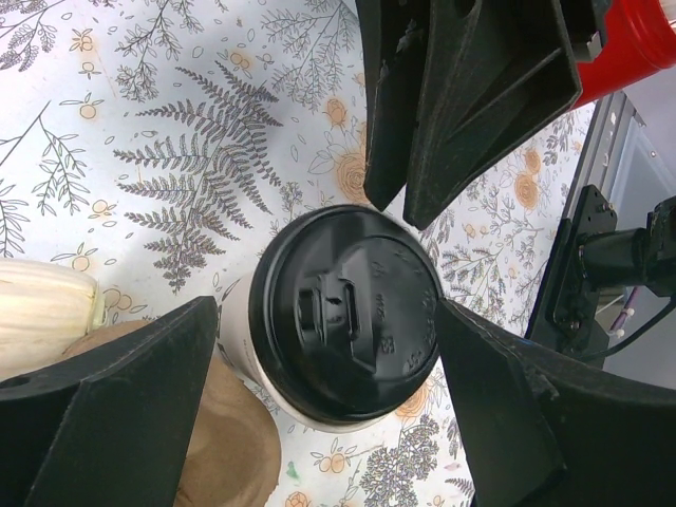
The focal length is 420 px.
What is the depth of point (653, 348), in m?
0.547
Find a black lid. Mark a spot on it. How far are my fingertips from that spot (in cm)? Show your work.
Where the fingertips would meet: pixel (325, 307), depth ≈ 14.9 cm
Black lid: pixel (345, 289), depth ≈ 15.9 cm
Forward = object depth − fingertip depth = 15.9 − 14.9 = 1.0 cm
Right of the fingertips ≈ 0.8 cm
Down from the fingertips ≈ -0.6 cm
Total distance = √(forward² + right² + down²) = √(1.0² + 0.8² + (-0.6)²) = 1.4 cm
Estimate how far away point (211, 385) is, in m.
0.176
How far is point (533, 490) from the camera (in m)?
0.079
